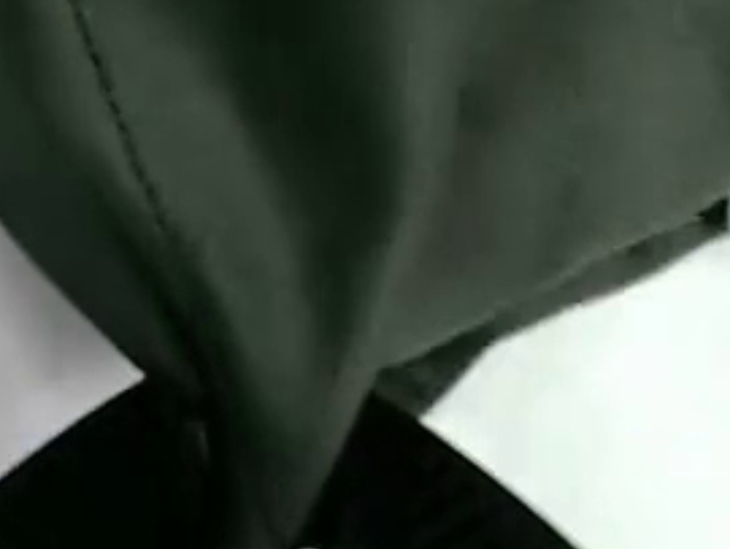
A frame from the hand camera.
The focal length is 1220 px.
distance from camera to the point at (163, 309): 13.0 cm
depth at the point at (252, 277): 12.7 cm
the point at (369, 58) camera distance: 12.3 cm
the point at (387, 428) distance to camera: 12.5 cm
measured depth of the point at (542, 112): 12.6 cm
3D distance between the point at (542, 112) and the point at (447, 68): 1.1 cm
